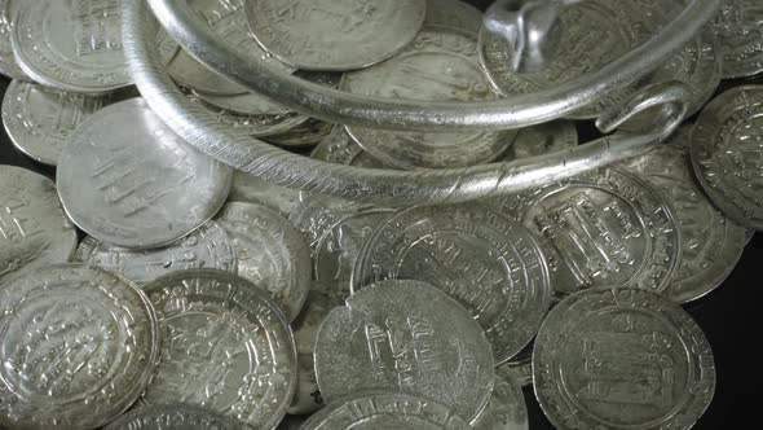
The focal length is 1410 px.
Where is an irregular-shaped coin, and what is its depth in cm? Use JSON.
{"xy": [137, 179], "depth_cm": 21.9}
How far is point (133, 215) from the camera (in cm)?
21.6
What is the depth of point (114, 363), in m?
0.202
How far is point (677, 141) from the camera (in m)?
0.230
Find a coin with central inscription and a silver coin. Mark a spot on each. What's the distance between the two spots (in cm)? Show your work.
Coin with central inscription: pixel (405, 347), depth ≈ 20.5 cm
Silver coin: pixel (466, 266), depth ≈ 21.4 cm
Gap across the image ≈ 1.5 cm
Depth gap = 21.4 - 20.5 = 0.9 cm
Straight-line distance = sqrt(gap across the image^2 + depth gap^2) = sqrt(1.5^2 + 0.9^2) = 1.7 cm
